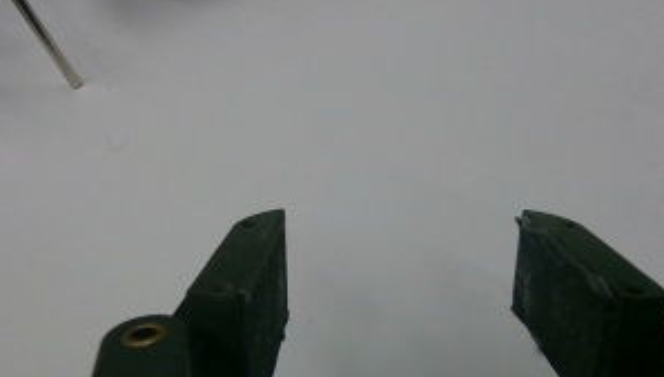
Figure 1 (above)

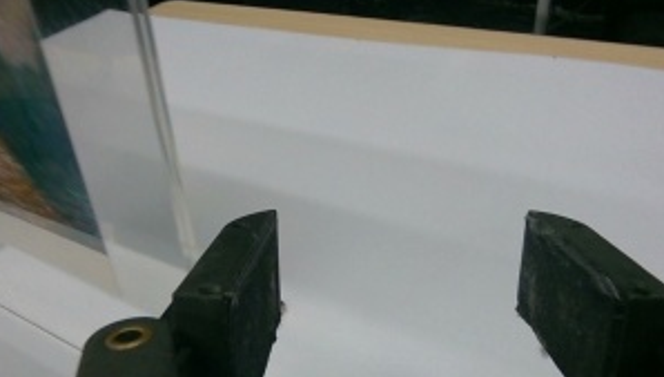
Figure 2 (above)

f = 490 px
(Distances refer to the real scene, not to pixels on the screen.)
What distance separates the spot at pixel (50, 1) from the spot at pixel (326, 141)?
Around 24.1 cm.
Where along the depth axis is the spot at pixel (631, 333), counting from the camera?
Around 6.7 cm.
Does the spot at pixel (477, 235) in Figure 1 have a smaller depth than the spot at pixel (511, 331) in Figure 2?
Yes.
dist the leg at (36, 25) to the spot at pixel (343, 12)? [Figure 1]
Around 16.7 cm.
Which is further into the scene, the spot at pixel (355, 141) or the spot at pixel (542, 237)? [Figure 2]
The spot at pixel (355, 141).
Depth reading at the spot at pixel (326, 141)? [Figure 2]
Around 38.3 cm.
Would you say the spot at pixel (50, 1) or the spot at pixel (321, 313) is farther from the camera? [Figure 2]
The spot at pixel (321, 313).
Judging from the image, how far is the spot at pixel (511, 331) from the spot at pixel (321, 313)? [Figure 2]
Around 9.8 cm.
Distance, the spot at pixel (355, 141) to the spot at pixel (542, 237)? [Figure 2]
Around 29.3 cm.
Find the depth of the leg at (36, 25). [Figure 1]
Around 26.8 cm.
